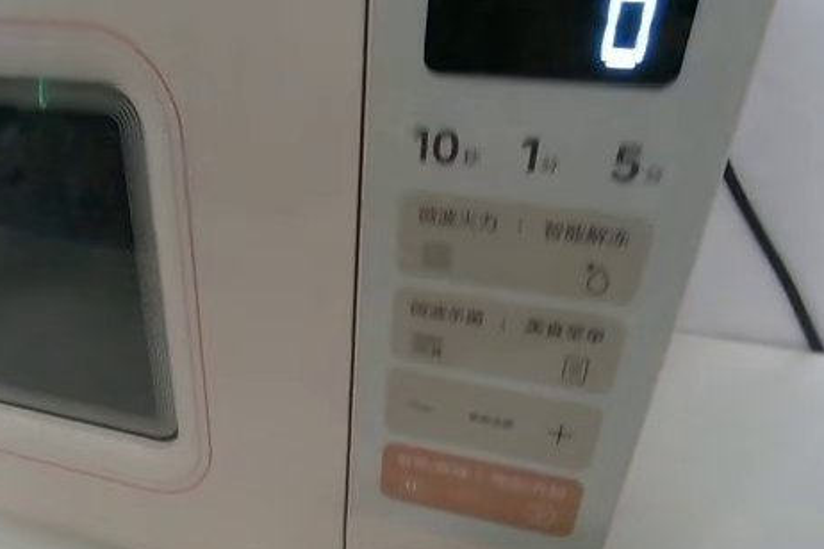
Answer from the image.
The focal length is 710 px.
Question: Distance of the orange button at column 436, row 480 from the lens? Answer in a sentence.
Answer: Relative to the camera, the orange button at column 436, row 480 sits at a depth of 21.7 centimeters.

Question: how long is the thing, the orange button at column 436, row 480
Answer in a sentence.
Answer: Taking its longest dimension, the orange button at column 436, row 480 measures about 5.9 centimeters.

